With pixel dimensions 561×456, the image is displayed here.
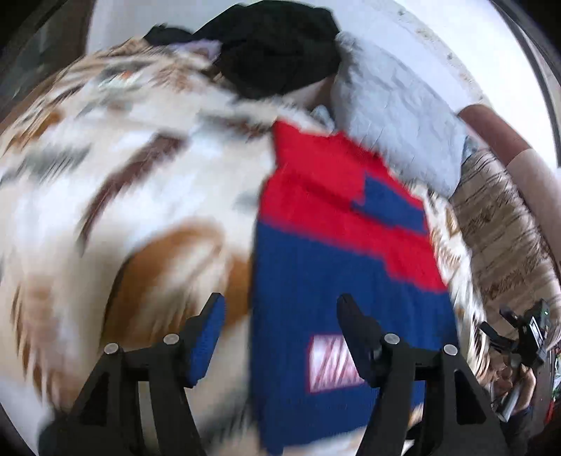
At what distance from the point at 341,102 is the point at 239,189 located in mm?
384

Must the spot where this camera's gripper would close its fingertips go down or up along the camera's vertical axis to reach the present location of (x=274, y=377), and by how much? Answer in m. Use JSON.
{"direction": "down", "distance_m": 0.080}

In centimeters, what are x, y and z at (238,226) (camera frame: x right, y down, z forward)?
(-4.3, -1.5, 22.5)

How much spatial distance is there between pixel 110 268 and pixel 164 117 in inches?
10.11

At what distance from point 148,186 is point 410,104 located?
26.15 inches

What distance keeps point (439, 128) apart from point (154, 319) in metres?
0.840

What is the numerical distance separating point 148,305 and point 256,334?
0.094 m

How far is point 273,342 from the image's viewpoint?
17.2cm

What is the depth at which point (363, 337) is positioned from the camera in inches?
2.98

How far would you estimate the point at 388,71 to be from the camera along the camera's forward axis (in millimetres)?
394

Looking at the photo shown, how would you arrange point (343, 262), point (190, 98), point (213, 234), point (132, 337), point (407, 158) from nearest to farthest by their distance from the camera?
1. point (132, 337)
2. point (213, 234)
3. point (343, 262)
4. point (190, 98)
5. point (407, 158)

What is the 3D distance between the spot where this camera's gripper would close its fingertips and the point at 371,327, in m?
0.064

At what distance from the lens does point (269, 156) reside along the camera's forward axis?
31.7cm

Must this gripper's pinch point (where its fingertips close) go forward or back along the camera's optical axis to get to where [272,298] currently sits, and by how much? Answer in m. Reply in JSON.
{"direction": "forward", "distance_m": 0.064}

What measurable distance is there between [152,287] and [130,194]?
105 millimetres

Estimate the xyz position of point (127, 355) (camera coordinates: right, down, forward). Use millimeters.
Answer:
(-60, 45, 60)

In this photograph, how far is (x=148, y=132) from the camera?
236 mm

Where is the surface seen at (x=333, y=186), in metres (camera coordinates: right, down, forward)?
(0.083, -0.084, 0.317)

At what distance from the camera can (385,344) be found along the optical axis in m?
0.068

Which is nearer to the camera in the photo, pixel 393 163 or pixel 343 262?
pixel 343 262

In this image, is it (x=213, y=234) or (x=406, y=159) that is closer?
(x=213, y=234)

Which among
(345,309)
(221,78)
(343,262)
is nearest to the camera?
(345,309)

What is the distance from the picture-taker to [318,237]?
0.264 meters

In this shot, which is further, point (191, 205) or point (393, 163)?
point (393, 163)

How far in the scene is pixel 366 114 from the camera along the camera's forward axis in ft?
1.370

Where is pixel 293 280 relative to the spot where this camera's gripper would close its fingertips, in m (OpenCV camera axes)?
(0.015, 0.005, 0.085)

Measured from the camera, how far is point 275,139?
13.35 inches
